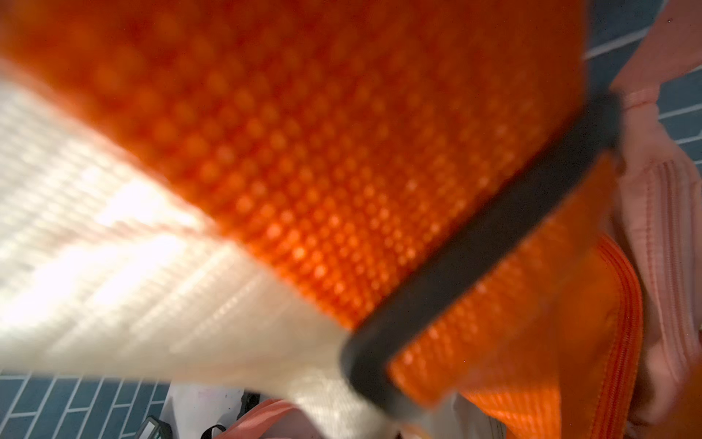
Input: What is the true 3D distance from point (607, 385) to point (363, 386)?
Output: 0.230 metres
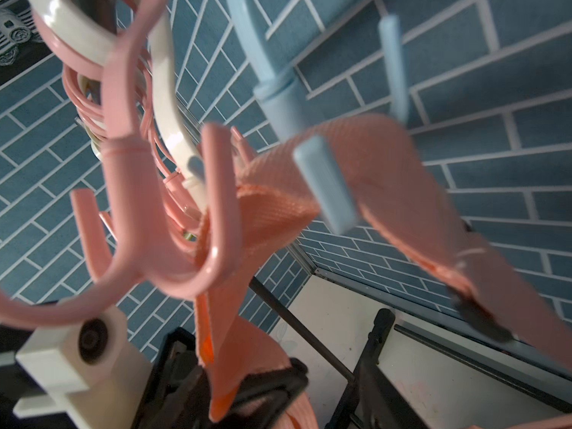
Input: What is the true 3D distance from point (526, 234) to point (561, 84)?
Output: 0.153 metres
